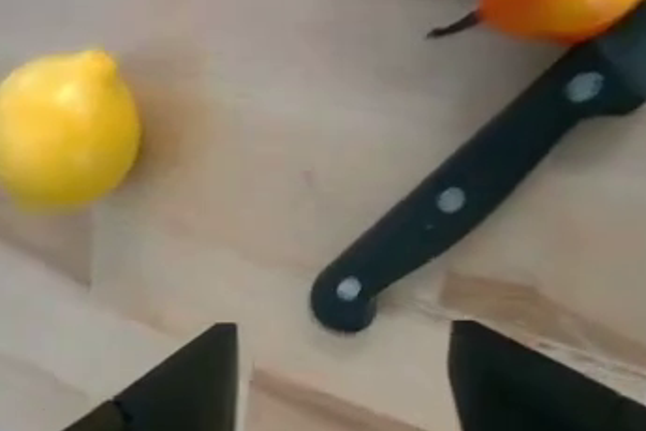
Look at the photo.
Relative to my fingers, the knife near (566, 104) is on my right.
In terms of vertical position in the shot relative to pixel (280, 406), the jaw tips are further up.
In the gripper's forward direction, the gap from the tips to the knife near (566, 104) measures 4.3 centimetres.
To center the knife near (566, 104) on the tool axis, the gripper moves 5.0 centimetres to the right and 3.6 centimetres up.
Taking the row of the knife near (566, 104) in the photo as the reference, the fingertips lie below it.
